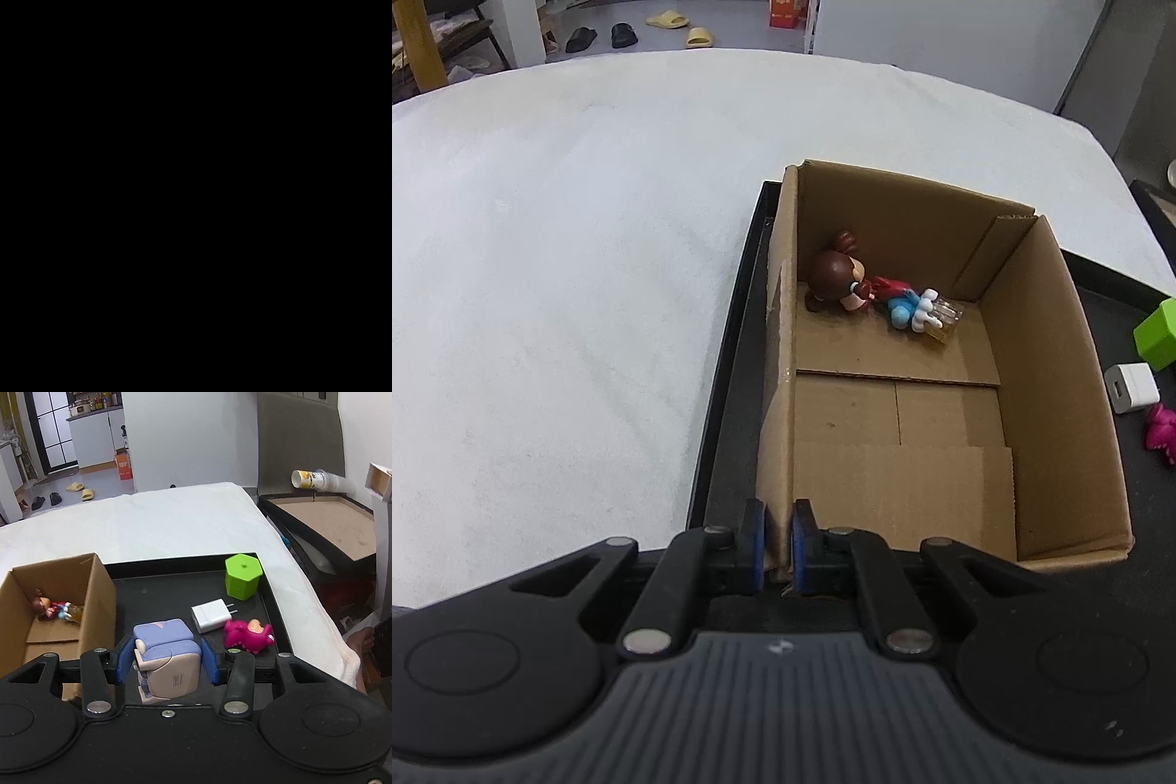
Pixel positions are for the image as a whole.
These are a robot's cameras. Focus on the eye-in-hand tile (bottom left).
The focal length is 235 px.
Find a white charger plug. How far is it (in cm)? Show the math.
Location: (211, 615)
Edge pixels: (193, 621), (228, 610)
Span in the image = √((228 − 193)² + (621 − 610)²) = 37 px
True span ≈ 4.8 cm
Distance = focal length × true span ÷ span in the image = 235 × 4.8 ÷ 37 = 30.5 cm
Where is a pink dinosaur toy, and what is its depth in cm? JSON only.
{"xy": [248, 635], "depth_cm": 26.3}
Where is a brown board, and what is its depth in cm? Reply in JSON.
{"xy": [327, 518], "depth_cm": 53.0}
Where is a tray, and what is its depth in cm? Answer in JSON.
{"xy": [162, 593], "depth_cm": 35.9}
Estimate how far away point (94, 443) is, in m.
2.16
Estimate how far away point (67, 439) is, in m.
2.42
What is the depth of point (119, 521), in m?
0.55
